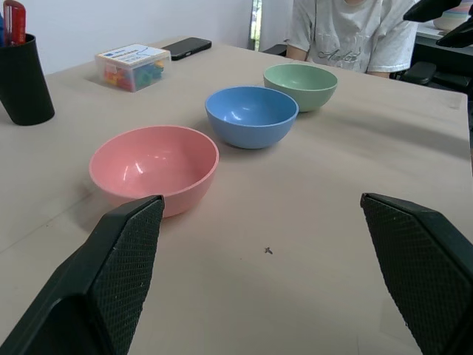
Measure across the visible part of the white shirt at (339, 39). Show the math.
True size ~ 43.9 cm
Endpoints: (288, 39), (414, 39)
Size in pixels = 414 - 288 = 126 px
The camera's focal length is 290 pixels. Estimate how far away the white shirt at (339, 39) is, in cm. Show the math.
Distance from the camera = focal length * true size / size in pixels = 290 * 43.9 / 126 = 101.0 cm
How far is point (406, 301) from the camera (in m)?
0.08
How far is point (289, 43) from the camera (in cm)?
116.3
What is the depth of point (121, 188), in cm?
32.9
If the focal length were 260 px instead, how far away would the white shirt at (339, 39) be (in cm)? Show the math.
Distance from the camera = focal length * true size / size in pixels = 260 * 43.9 / 126 = 90.6 cm
